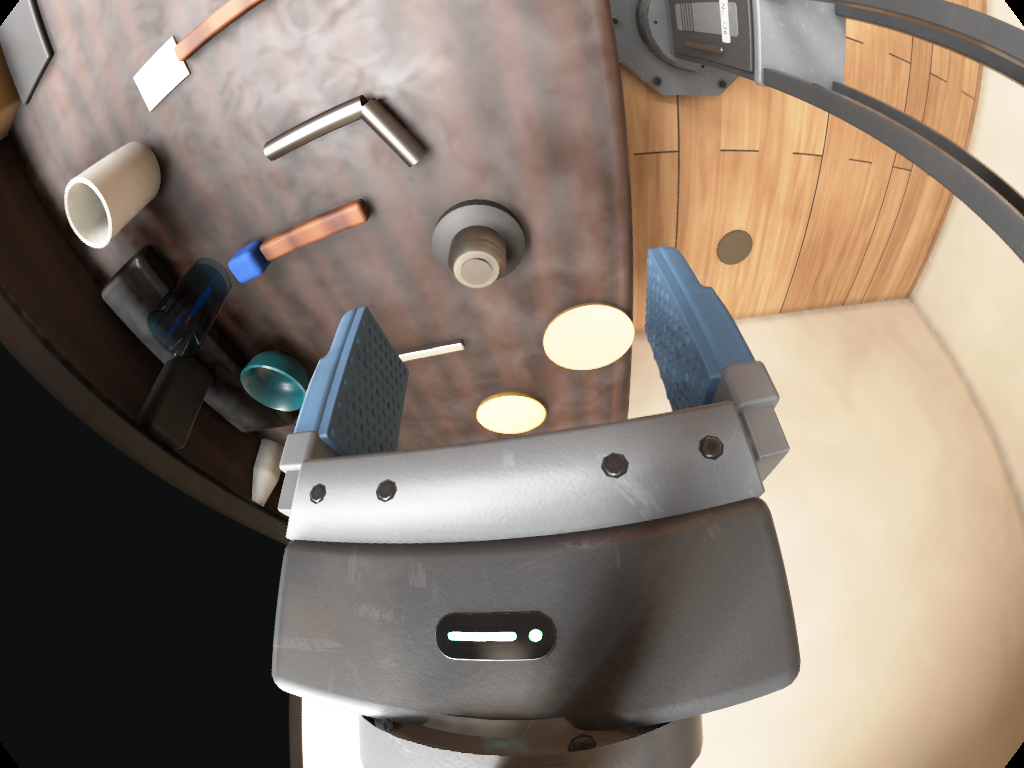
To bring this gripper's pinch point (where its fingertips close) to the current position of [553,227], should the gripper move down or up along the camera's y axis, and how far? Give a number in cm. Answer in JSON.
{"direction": "up", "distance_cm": 9.7}

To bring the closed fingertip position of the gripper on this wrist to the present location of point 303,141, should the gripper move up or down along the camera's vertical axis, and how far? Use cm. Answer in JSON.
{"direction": "up", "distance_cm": 13.8}

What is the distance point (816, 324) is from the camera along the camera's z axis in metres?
1.182

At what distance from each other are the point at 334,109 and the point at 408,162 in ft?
0.210

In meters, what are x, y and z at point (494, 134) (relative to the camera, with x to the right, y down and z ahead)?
(-0.012, -0.166, 0.212)

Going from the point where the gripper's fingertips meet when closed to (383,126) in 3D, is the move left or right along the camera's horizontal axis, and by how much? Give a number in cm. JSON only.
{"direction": "left", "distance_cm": 8.1}

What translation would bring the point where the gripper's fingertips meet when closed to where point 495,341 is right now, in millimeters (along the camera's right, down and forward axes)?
(-17, -18, 244)

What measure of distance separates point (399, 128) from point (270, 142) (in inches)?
3.74

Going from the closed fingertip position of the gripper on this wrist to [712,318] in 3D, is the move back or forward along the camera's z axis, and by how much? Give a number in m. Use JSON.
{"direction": "back", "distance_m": 0.045}

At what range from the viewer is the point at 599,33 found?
0.154 m

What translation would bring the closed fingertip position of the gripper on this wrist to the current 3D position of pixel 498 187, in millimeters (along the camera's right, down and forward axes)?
(-10, -117, 116)

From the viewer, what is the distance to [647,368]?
4.115ft

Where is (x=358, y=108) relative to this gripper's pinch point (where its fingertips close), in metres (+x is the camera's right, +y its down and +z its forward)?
(-0.095, -0.147, 0.047)

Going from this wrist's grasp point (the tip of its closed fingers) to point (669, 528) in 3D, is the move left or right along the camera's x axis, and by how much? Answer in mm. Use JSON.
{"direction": "right", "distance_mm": 25}

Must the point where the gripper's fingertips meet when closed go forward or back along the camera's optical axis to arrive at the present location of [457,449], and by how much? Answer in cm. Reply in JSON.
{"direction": "back", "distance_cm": 5.8}

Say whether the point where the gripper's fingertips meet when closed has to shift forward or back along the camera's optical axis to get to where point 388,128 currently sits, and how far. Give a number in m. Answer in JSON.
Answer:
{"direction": "forward", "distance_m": 0.061}

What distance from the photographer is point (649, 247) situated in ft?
3.456

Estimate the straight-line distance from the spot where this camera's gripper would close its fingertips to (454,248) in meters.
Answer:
0.143

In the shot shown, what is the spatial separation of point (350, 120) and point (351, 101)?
0.013 meters

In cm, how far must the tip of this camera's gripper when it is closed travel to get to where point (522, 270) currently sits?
19.0
